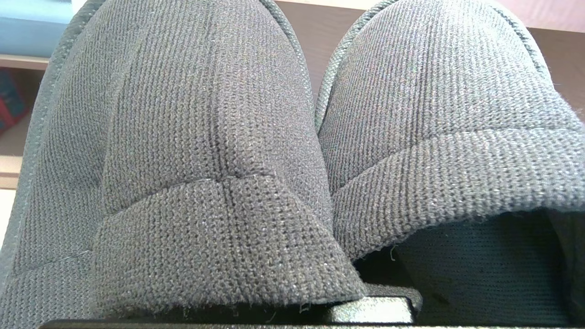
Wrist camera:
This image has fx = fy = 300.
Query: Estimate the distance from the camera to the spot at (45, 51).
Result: 66 centimetres.
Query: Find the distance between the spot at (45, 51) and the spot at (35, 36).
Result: 3 centimetres.
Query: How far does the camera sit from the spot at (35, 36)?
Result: 65 centimetres.
